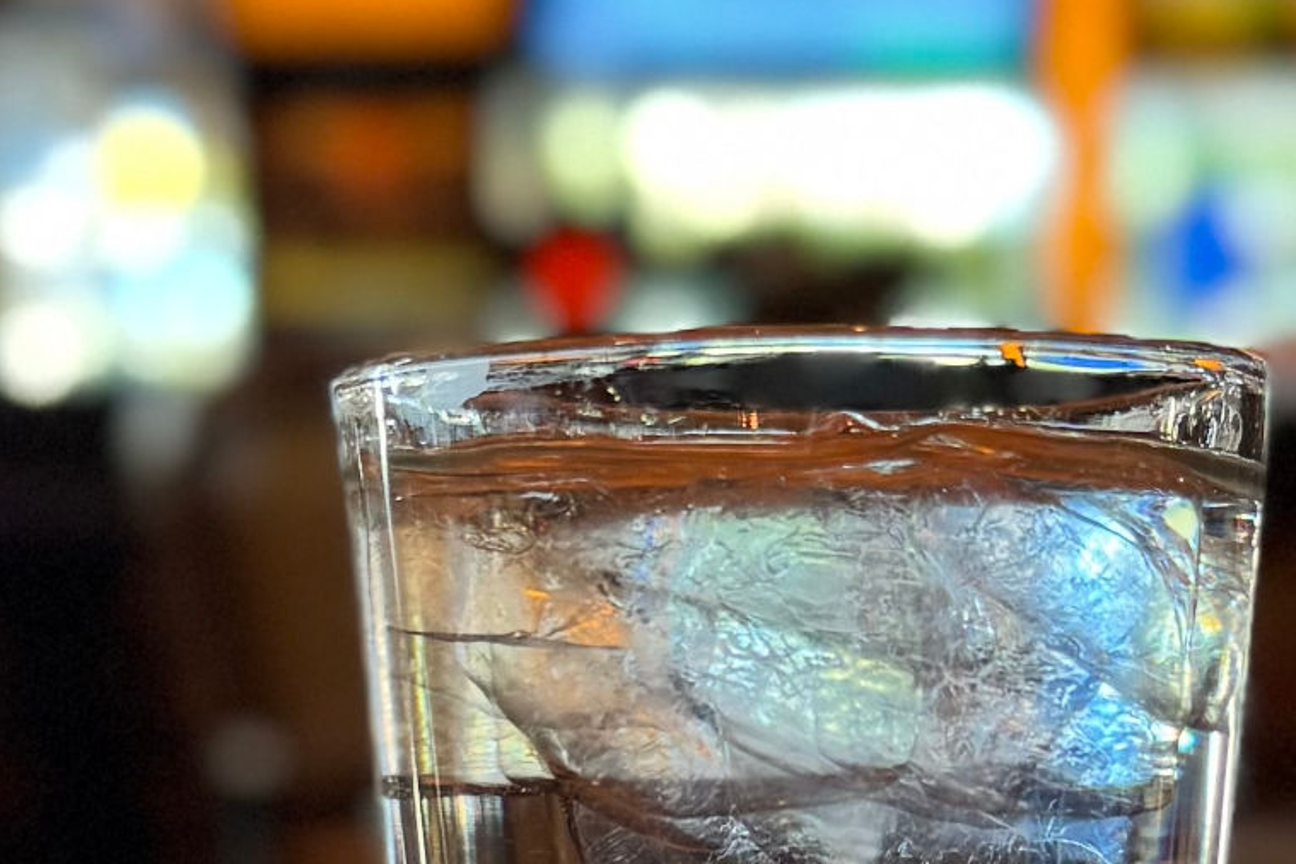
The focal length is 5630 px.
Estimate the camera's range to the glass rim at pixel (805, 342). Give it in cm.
Somewhere near 50.9 cm.
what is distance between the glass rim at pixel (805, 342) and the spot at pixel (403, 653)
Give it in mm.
About 53 mm, straight-line.
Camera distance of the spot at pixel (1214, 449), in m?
I'd say 0.531 m.
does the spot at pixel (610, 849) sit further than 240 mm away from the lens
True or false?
True
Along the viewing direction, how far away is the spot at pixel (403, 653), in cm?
Close to 53.5 cm.
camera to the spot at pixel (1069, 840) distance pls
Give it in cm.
The camera is 51.9 cm from the spot at pixel (1069, 840).
